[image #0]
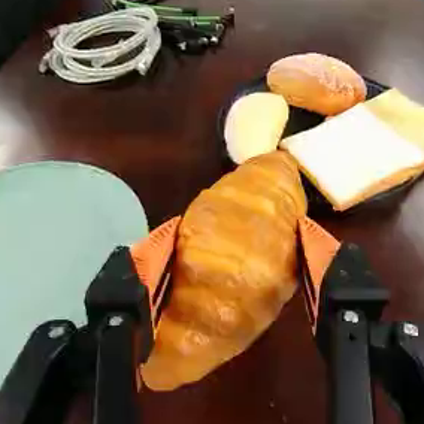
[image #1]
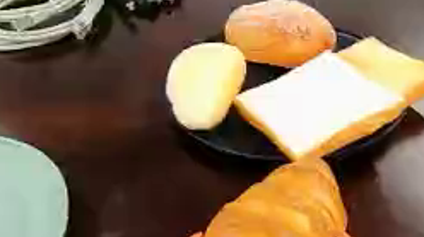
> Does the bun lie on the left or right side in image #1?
Right
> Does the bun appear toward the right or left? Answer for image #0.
Right
